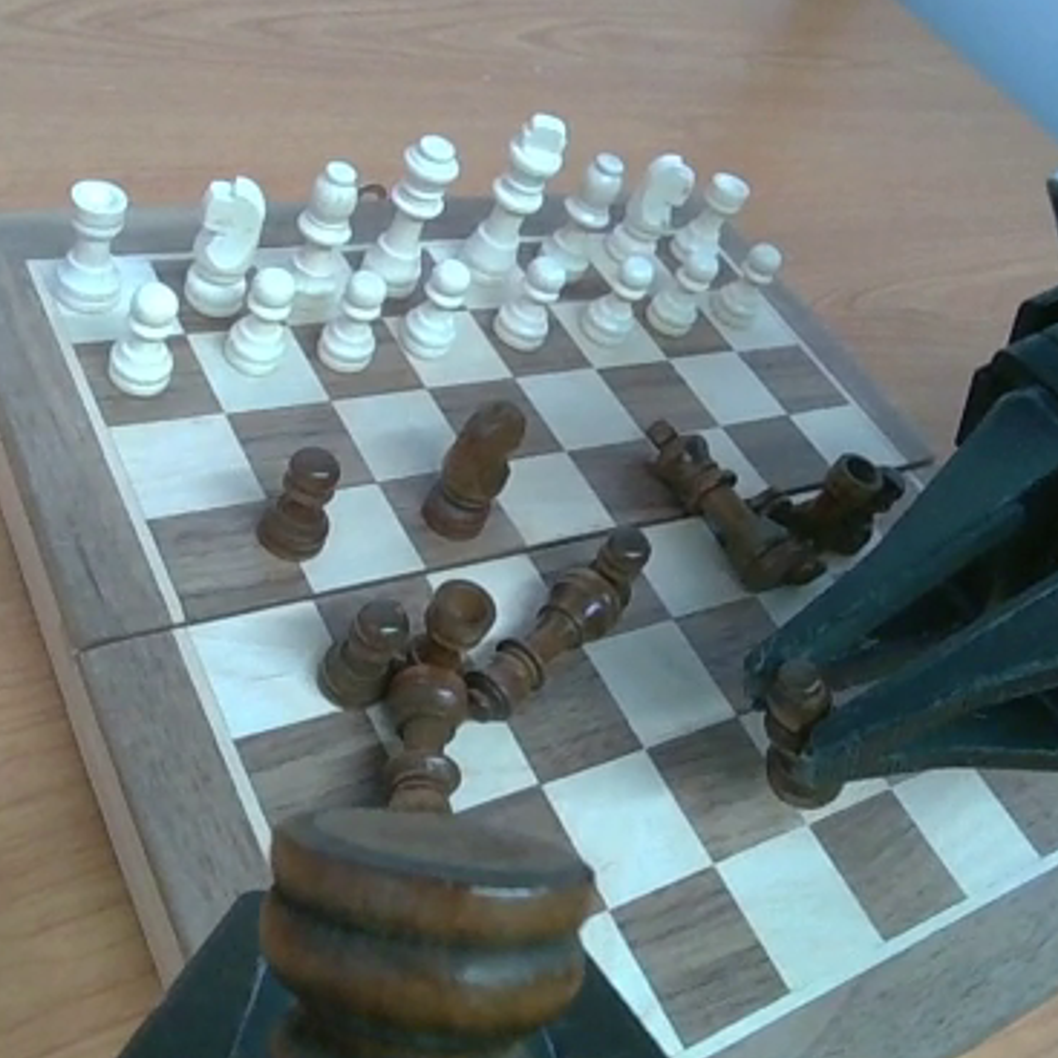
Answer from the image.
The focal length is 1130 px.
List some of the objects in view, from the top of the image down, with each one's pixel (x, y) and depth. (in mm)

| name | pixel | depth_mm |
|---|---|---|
| white chess piece | [537, 151] | 324 |
| white chess piece | [430, 168] | 308 |
| white chess piece | [725, 194] | 382 |
| white chess piece | [234, 214] | 288 |
| white chess piece | [575, 240] | 365 |
| white chess piece | [321, 272] | 317 |
| white chess piece | [87, 281] | 291 |
| white chess piece | [739, 304] | 381 |
| white chess piece | [523, 321] | 336 |
| white chess piece | [606, 321] | 351 |
| white chess piece | [428, 332] | 321 |
| white chess piece | [258, 341] | 295 |
| white chess piece | [347, 344] | 307 |
| white chess piece | [142, 361] | 277 |

